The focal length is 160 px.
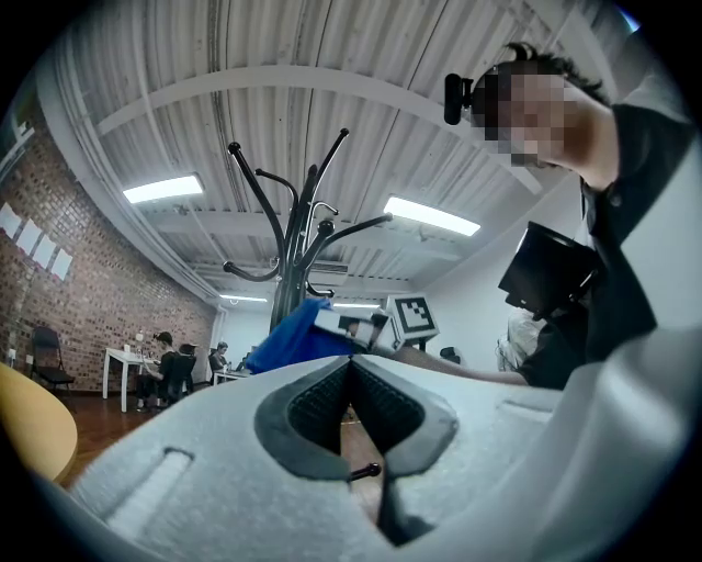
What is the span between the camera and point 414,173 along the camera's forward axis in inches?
65.84

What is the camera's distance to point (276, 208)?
6.921ft

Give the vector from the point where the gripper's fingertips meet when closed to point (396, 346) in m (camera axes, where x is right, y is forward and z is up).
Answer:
(0.050, 0.083, -0.035)

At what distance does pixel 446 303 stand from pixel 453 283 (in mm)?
429

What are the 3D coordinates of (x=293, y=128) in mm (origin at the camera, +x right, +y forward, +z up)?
(-541, 1229, 1401)

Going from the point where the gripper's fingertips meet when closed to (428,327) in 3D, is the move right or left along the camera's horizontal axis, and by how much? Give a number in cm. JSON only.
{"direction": "right", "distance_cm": 9.8}

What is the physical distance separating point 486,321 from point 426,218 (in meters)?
2.01

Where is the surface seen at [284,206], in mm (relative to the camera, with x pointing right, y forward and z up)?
(-894, 2086, 938)

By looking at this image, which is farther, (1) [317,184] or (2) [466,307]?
(2) [466,307]

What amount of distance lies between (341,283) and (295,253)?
10.629ft

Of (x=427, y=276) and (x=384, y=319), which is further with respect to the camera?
(x=427, y=276)

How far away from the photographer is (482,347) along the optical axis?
2159mm

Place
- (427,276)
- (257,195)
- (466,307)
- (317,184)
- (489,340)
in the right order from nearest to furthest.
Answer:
(257,195) < (317,184) < (489,340) < (466,307) < (427,276)

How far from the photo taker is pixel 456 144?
4.171 ft

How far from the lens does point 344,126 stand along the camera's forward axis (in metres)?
1.24

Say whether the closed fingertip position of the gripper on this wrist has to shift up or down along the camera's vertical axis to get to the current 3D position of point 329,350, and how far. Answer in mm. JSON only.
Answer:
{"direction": "down", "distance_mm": 47}

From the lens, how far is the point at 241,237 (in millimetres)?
2596

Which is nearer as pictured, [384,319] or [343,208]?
[384,319]

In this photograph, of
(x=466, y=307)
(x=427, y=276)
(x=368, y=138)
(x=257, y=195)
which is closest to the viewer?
(x=257, y=195)

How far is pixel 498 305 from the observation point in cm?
197.0

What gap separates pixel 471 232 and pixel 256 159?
8.454ft

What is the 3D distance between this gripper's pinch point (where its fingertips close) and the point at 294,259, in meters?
0.22

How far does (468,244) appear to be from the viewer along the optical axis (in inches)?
98.90

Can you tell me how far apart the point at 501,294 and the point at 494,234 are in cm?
92.2

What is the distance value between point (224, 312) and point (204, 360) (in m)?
1.55

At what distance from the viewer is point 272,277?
294 millimetres

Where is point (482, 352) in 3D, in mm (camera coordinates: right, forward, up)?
(2159, 2144, -1271)
